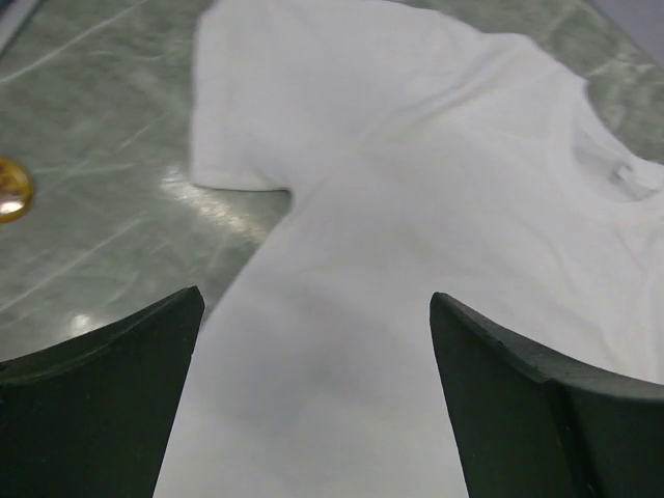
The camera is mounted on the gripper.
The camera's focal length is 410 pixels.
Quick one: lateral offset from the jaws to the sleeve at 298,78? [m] left by 0.023 m
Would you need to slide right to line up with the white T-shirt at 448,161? yes
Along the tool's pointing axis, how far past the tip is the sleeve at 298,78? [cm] 22.8 cm
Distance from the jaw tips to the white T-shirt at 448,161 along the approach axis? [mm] 204 mm
